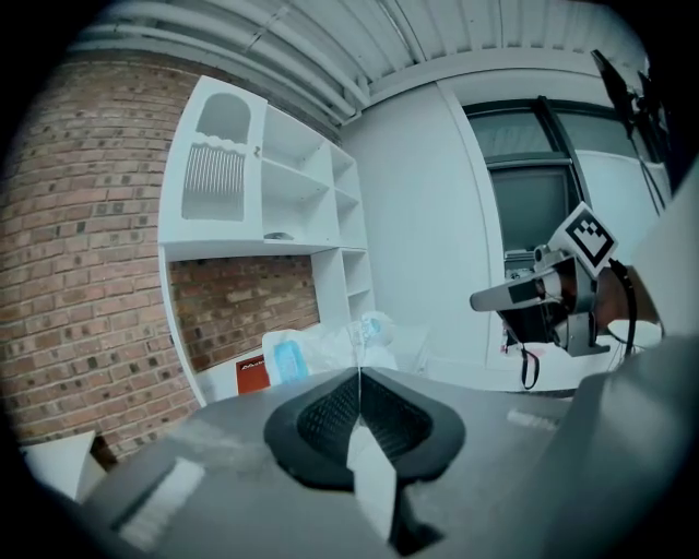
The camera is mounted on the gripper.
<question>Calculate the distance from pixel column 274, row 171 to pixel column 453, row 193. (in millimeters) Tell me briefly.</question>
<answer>Looks like 1090 millimetres.</answer>
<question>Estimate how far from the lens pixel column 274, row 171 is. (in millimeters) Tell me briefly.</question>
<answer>Depth: 551 millimetres.</answer>
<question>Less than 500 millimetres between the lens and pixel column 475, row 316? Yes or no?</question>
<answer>no</answer>
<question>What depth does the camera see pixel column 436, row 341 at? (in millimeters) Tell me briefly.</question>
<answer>Maybe 1155 millimetres.</answer>
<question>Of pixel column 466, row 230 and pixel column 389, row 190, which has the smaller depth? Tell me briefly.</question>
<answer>pixel column 466, row 230</answer>
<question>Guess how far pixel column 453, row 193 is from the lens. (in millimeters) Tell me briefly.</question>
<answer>I'd estimate 949 millimetres.</answer>
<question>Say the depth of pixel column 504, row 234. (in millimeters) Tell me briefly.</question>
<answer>I'd estimate 1028 millimetres.</answer>
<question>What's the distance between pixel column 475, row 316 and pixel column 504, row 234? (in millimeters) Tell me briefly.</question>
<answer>722 millimetres or so.</answer>
